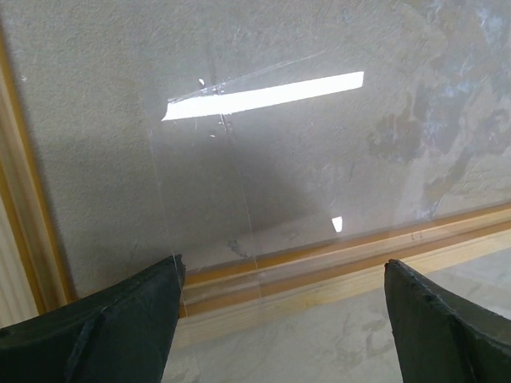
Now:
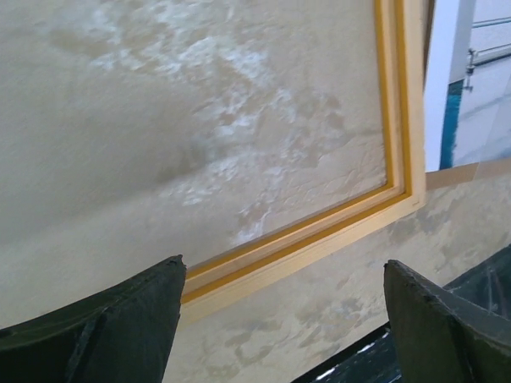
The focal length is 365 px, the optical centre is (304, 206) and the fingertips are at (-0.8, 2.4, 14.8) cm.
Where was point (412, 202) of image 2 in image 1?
out of view
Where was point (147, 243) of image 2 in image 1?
[345, 197]
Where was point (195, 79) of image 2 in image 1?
[447, 27]
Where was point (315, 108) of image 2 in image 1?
out of view
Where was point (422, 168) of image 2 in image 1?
out of view
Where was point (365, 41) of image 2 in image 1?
out of view
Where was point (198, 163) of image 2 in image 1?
[415, 119]
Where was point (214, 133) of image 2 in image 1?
[439, 90]
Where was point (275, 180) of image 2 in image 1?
[465, 159]
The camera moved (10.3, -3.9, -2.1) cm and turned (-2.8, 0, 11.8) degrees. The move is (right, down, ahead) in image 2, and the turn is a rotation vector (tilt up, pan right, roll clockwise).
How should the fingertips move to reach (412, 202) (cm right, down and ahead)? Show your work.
Match in image 1: out of view, so can't triangulate
Depth by eye ≈ 27.5 cm
Right of the camera = (x - centre x) × depth / focal length = (412 - 304) × 27.5 / 365 = 8.1 cm
Down from the camera = (y - centre y) × depth / focal length = (202 - 206) × 27.5 / 365 = -0.3 cm
Offset = (right, down, depth) - fingertips = (8.1, -0.3, 27.5) - (-0.8, 2.4, 14.8) = (8.9, -2.7, 12.7) cm
Is that point where the fingertips would close? no
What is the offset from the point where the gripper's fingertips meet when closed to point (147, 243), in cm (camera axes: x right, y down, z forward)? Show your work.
Match in image 1: (345, 197)
Lens distortion: small
Without the rotation = (345, 197) rotated by (2.8, 0, -11.8) degrees = (341, 171)
Shift in x = 341 - 147 = 194 px
Pixels from centre = 341 - 304 = 37 px
Depth = (focal length × move right - pixels from centre × move ahead) / shift = (365 × 10.3 - 37 × (-2.1)) / 194 = (3759.5 - (-77.7)) / 194 = 3837.2 / 194 = 19.8 cm
Right of the camera = (x - centre x) × depth / focal length = (147 - 304) × 19.8 / 365 = -8.5 cm
Down from the camera = (y - centre y) × depth / focal length = (243 - 206) × 19.8 / 365 = 2.0 cm
Offset = (right, down, depth) - fingertips = (-8.5, 2.0, 19.8) - (-0.8, 2.4, 14.8) = (-7.7, -0.4, 5.0) cm
Is that point where the fingertips would close? no
